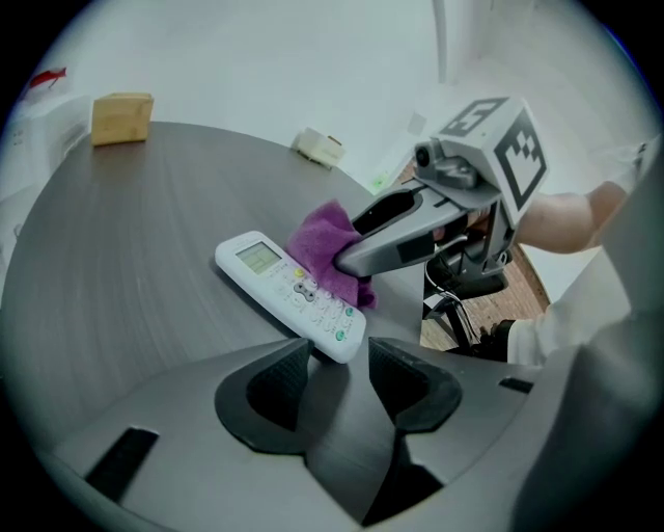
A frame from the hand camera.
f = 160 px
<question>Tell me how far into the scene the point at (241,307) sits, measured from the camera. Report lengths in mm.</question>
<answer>~101 millimeters.</answer>
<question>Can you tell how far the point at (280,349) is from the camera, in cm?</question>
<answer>~7.3 centimeters.</answer>
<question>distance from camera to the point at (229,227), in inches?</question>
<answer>~5.6 inches.</answer>
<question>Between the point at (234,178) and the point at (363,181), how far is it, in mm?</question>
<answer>~1424 millimeters.</answer>
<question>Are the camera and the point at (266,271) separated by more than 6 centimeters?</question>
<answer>Yes.</answer>
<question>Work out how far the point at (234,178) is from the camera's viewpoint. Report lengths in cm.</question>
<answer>~20.8 centimeters.</answer>
